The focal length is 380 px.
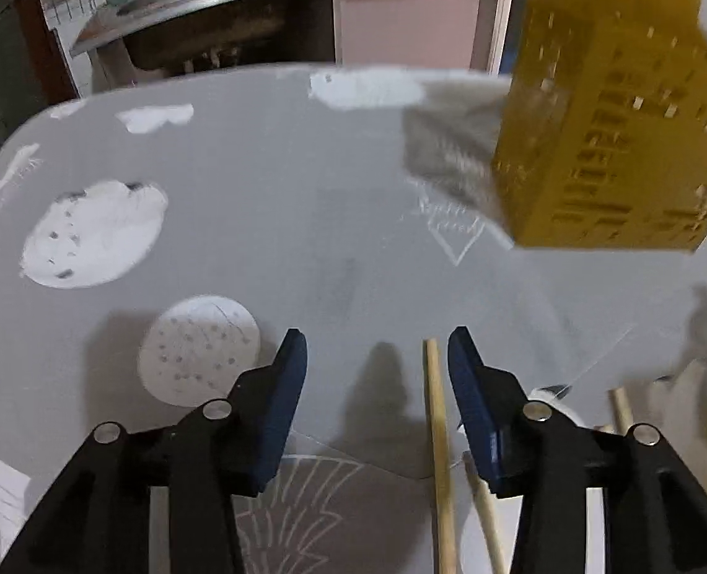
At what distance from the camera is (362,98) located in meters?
0.270

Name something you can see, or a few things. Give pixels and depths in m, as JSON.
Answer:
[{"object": "round table", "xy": [264, 221], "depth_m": 0.206}, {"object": "stick", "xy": [440, 469], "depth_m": 0.135}]

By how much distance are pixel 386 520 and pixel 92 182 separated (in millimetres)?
283

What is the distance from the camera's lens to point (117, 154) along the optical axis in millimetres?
247

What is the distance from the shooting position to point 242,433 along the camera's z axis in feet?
0.253

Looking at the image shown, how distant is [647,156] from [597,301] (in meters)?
0.080

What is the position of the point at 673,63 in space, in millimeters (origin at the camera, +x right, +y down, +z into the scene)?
(132, -88, 95)

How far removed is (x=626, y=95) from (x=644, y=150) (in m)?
0.036

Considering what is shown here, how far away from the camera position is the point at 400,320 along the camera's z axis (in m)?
0.173

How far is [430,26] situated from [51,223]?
1.128 m

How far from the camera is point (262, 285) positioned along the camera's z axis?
0.184 meters

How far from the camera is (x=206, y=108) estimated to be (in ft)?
0.911

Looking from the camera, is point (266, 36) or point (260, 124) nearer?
point (260, 124)

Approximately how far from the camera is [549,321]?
16.9cm

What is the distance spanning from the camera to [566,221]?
0.178m

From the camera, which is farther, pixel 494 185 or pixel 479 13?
pixel 479 13

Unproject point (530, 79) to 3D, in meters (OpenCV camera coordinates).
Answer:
(0.090, -0.104, 0.158)
